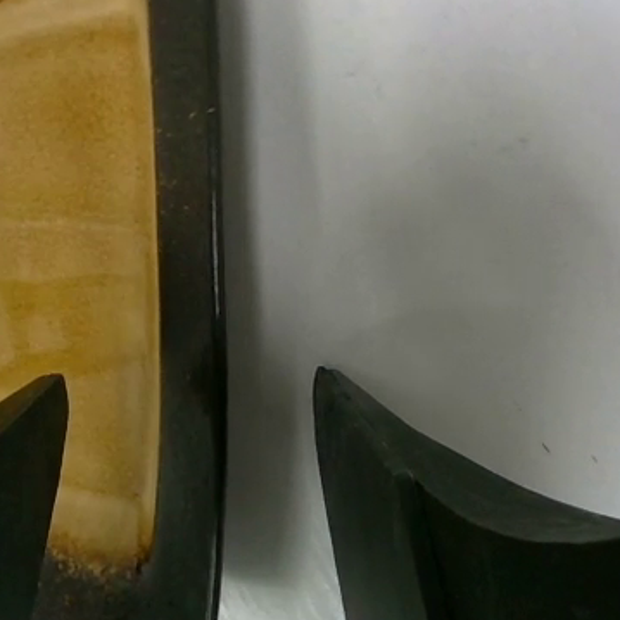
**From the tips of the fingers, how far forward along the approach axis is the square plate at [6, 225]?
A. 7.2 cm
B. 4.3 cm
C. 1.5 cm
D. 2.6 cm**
A. 7.2 cm

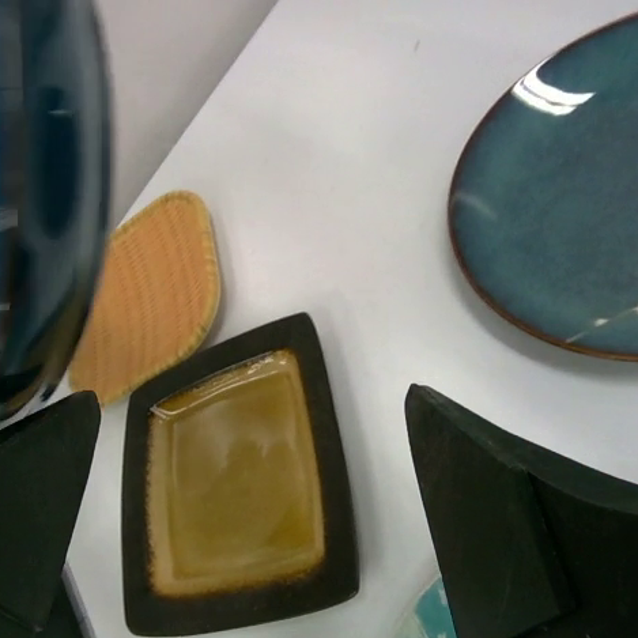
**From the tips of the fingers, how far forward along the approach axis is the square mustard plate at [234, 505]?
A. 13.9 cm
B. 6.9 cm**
B. 6.9 cm

